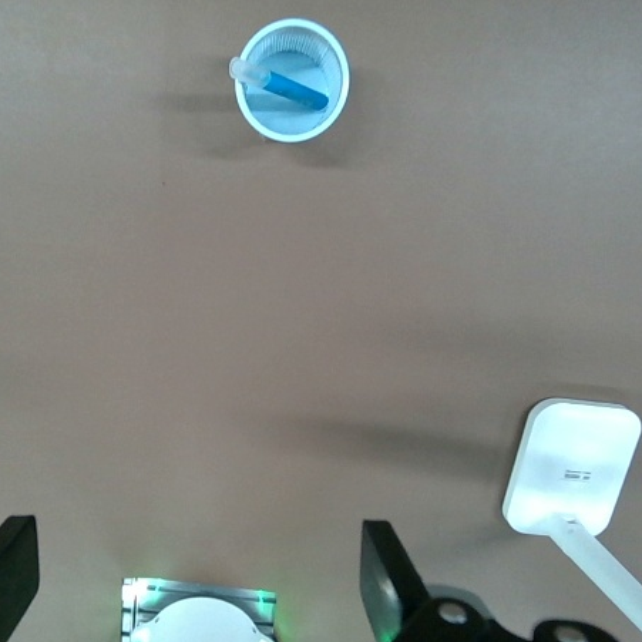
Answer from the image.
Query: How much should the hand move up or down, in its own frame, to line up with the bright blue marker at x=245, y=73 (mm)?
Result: up: 229 mm
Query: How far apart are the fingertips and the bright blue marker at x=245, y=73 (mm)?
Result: 370 mm
